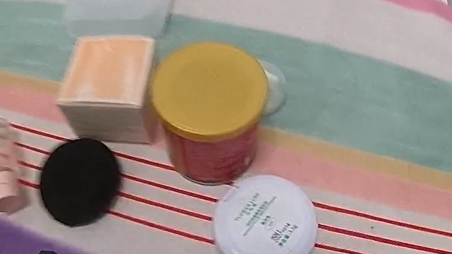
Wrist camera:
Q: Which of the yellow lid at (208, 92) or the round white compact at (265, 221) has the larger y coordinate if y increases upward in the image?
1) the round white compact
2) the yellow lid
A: 2
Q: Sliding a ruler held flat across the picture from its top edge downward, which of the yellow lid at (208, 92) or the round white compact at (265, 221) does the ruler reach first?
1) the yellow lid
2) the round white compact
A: 1
